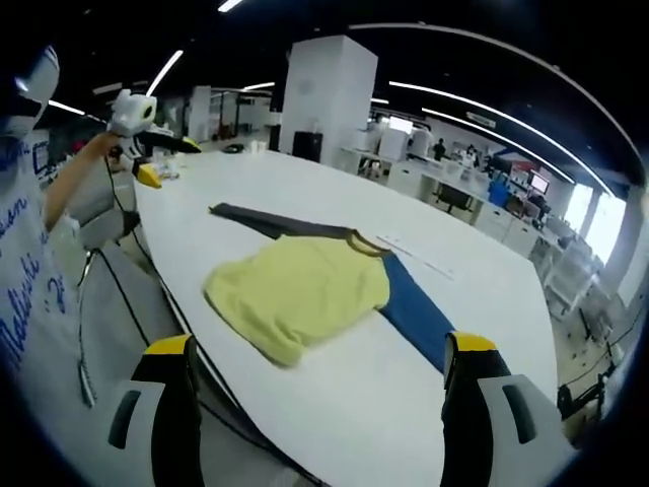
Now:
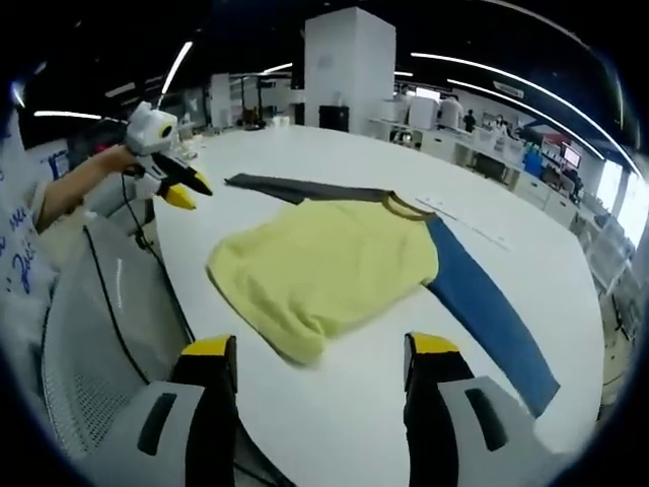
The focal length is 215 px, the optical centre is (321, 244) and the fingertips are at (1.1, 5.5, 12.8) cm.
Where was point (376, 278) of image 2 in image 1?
[340, 304]
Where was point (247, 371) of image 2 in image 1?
[244, 371]
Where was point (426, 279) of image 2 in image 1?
[378, 305]
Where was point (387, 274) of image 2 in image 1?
[348, 301]
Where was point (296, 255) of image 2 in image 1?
[276, 284]
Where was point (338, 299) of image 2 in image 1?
[311, 320]
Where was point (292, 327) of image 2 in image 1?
[277, 338]
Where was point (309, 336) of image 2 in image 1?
[292, 346]
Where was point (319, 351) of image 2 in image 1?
[299, 357]
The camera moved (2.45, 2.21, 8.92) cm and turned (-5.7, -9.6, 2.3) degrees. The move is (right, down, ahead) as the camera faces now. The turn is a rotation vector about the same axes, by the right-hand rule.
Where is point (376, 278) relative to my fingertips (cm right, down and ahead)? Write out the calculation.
Match in image 1: (340, 304)
Lens distortion: small
Without the rotation = (340, 304) rotated by (5.7, 9.6, -2.3) degrees = (378, 281)
Parallax in y = 281 - 278 = 3 px, too small to triangulate
Estimated depth: about 28.7 cm
Right of the camera: about 7.7 cm
Down from the camera: about 4.7 cm
Offset = (right, down, depth) - fingertips = (7.7, 4.7, 28.7) - (1.1, 5.5, 12.8) = (6.6, -0.8, 15.9) cm
If I closed now, would that point be between the fingertips? no
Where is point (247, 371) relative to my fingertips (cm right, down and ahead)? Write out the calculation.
Match in image 1: (244, 371)
Lens distortion: large, but it mostly cancels out here
Without the rotation = (244, 371) rotated by (5.7, 9.6, -2.3) degrees = (290, 341)
Parallax in x = 290 - 247 = 43 px
Pixels from centre = 290 - 321 = -31 px
Depth = (focal length * move right - pixels from centre * move ahead) / parallax = (215 * 2.45 - (-31) * 8.92) / 43 = (526.75 - (-276.52)) / 43 = 803.27 / 43 = 18.7 cm
Right of the camera: about -7.7 cm
Down from the camera: about 13.3 cm
Offset = (right, down, depth) - fingertips = (-7.7, 13.3, 18.7) - (1.1, 5.5, 12.8) = (-8.8, 7.8, 5.9) cm
If I closed now, would that point be between the fingertips? no
